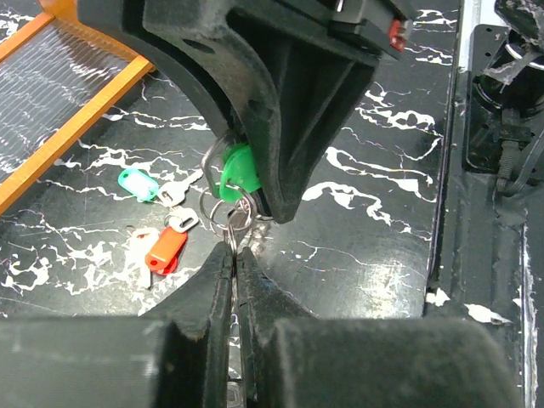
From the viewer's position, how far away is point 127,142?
0.37 meters

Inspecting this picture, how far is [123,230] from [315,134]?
0.766ft

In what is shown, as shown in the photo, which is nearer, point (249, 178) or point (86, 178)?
point (249, 178)

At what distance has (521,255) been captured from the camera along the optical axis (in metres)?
0.32

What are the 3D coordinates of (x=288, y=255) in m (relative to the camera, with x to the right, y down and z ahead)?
(0.013, 0.044, 0.316)

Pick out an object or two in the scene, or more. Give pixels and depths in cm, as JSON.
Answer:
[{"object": "bright green key", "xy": [239, 170], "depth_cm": 13.5}]

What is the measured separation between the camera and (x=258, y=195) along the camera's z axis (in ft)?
0.53

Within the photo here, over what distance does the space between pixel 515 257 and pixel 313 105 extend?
0.27 meters

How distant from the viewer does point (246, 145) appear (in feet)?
0.44

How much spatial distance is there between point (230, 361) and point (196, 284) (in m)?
0.20

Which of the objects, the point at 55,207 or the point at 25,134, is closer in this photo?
the point at 55,207

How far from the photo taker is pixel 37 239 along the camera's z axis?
0.32 metres

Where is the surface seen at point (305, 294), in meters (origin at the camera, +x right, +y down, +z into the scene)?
(0.026, 0.073, 0.300)

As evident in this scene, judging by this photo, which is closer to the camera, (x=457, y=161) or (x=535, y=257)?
(x=535, y=257)

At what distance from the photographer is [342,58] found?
126 mm

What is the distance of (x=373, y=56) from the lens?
141 millimetres

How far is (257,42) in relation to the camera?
99 millimetres

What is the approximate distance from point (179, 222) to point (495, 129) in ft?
1.02
